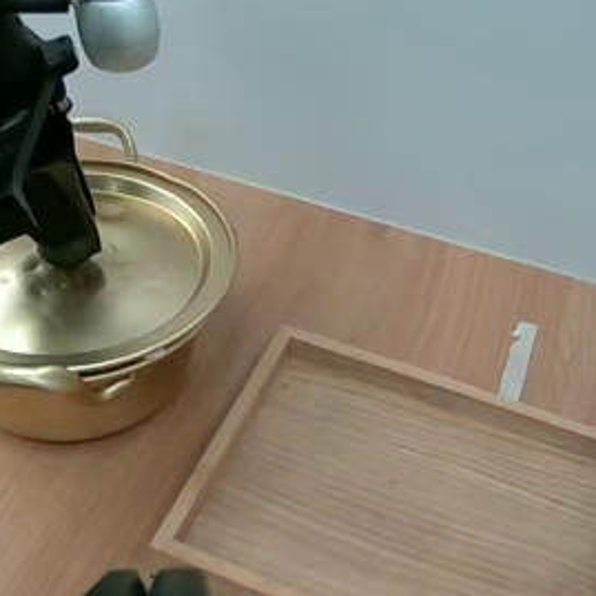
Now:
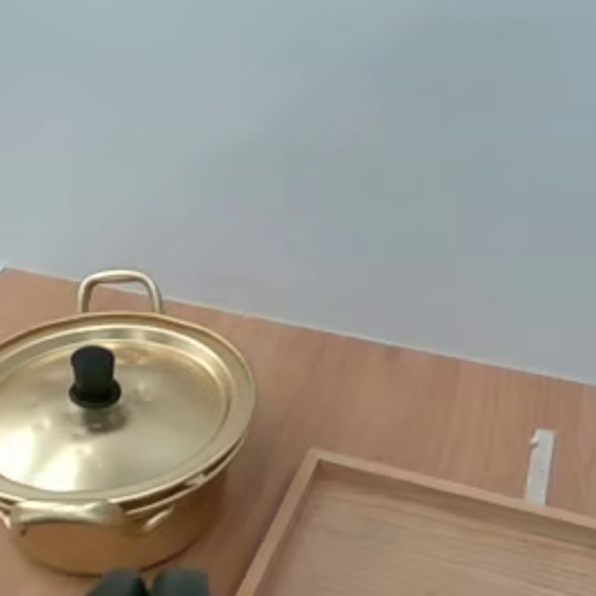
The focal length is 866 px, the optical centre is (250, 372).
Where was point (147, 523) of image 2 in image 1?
[104, 392]
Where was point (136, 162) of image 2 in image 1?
out of view
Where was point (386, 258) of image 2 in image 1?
[381, 127]
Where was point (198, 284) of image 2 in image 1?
[178, 141]
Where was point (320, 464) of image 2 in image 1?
[291, 342]
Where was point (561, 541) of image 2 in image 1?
[532, 439]
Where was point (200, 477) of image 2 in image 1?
[163, 347]
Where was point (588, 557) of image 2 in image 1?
[557, 457]
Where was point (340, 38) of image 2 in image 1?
out of view
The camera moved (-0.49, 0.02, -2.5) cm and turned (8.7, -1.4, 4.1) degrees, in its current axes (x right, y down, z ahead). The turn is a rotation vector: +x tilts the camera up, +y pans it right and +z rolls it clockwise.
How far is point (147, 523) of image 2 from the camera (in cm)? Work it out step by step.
Same point in image 1: (104, 392)
Lens distortion: small
Without the rotation = (104, 392) rotated by (-8.7, 1.4, -4.1) degrees = (130, 534)
Shift in x = 130 - 147 = -17 px
Pixels from centre = 130 - 250 = -120 px
Depth = (focal length × move right - pixels from centre × move ahead) / shift = (866 × (-0.49) - (-120) × (-2.5)) / (-17) = (-424.34 - 300) / (-17) = -724.34 / (-17) = 42.6 cm
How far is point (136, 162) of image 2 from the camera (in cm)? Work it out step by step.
Same point in image 1: out of view, so can't triangulate
Estimated depth ≈ 61.6 cm
